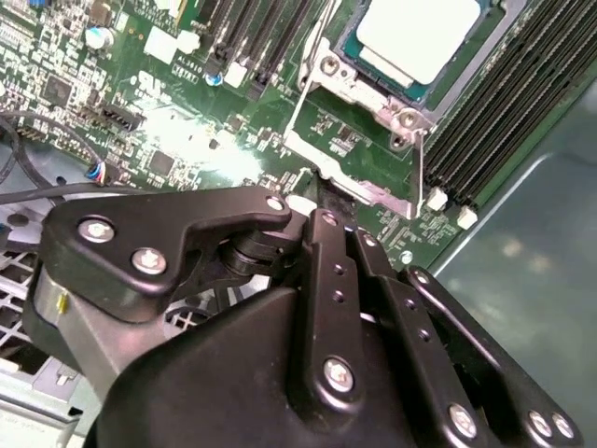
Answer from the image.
distance from camera to the surface at <20, 56>?
Answer: Its depth is about 6.8 inches.
i need the depth for the surface at <80, 80>
Answer: I'd say 7.0 inches.
I'm wondering how far the surface at <80, 80> is from the surface at <20, 56>.
Answer: ~1.1 inches
If you stretched a string from the surface at <452, 268> straight to the surface at <154, 108>, how long would it be?
Answer: Just about 7.1 inches.
